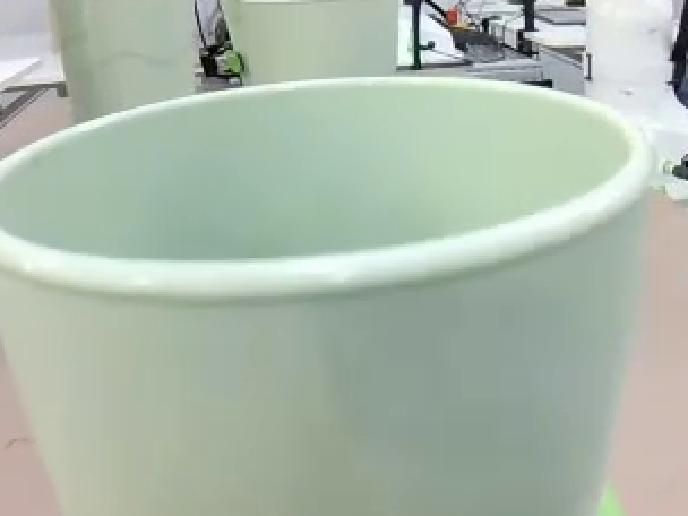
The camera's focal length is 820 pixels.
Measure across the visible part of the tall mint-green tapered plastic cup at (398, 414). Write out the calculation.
Physical span ≈ 6.3 cm
Edges: (31, 425), (617, 409)
Apparent span = √((617 - 31)² + (425 - 409)²) = 586 px
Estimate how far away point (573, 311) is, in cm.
7.1
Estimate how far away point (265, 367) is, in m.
0.066
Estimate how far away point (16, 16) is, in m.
3.382
